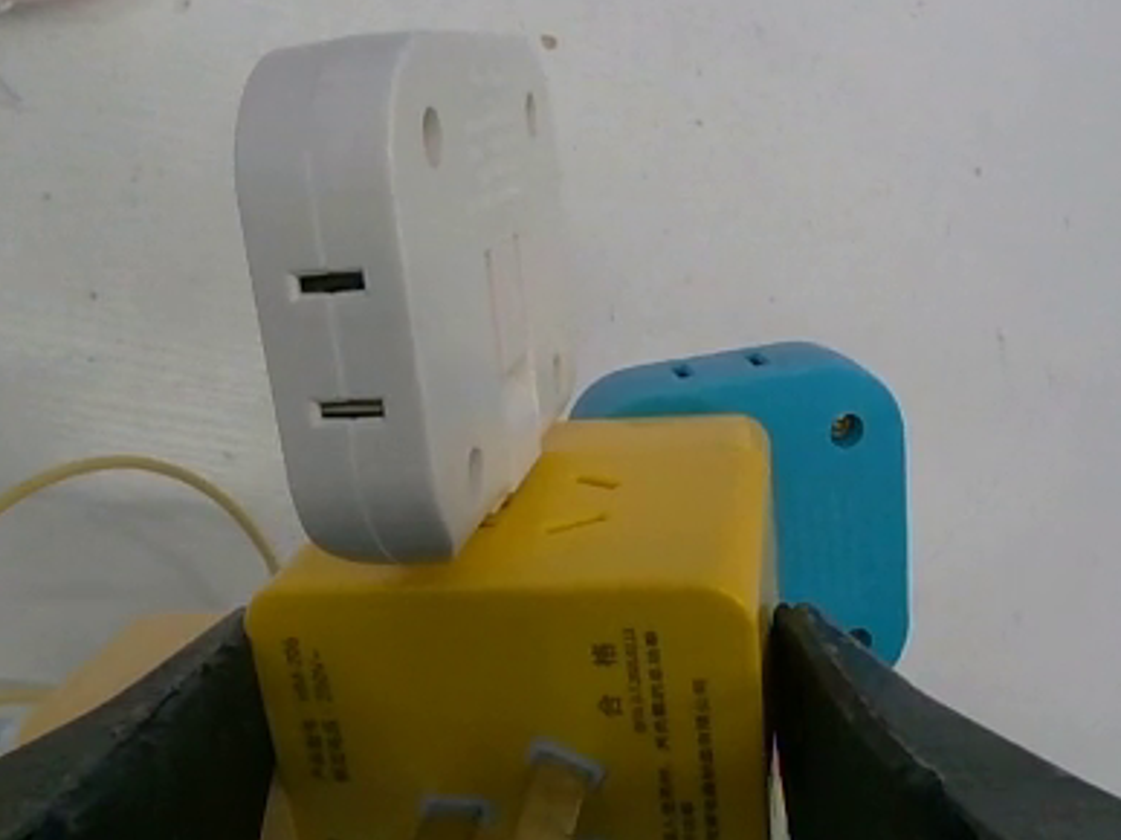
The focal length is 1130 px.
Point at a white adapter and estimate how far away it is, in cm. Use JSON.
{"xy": [392, 152], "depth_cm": 10.7}
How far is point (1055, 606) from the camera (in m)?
0.554
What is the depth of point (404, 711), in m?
0.131
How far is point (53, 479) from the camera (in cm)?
29.5
